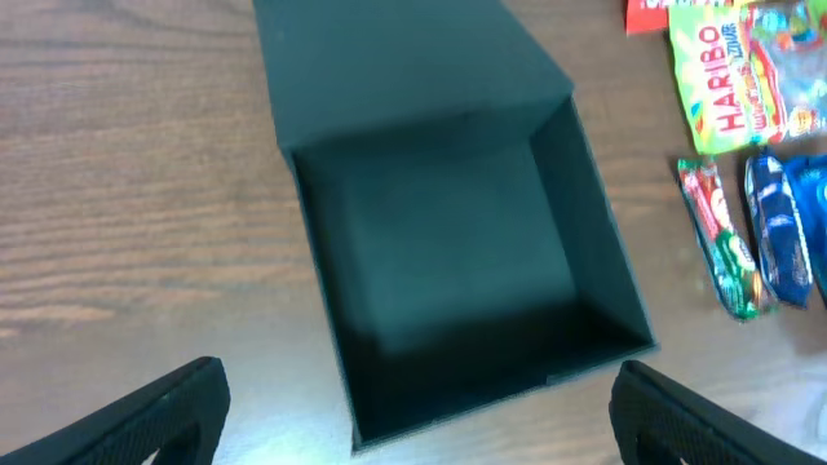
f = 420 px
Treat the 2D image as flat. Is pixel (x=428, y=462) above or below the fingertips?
Below
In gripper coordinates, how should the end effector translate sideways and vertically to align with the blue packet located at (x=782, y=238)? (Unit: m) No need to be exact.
0.31 metres to the right, 0.09 metres down
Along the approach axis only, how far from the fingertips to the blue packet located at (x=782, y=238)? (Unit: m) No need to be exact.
Approx. 0.25 metres
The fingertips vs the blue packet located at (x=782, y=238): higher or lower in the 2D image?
Lower
